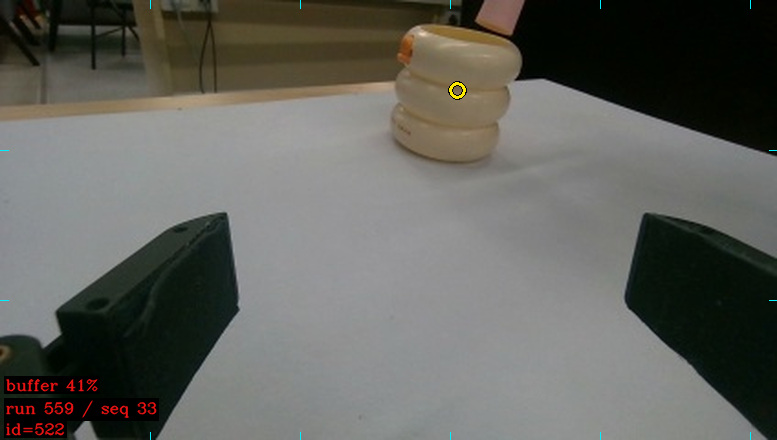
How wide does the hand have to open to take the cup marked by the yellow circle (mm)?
97
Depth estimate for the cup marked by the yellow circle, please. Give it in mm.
320
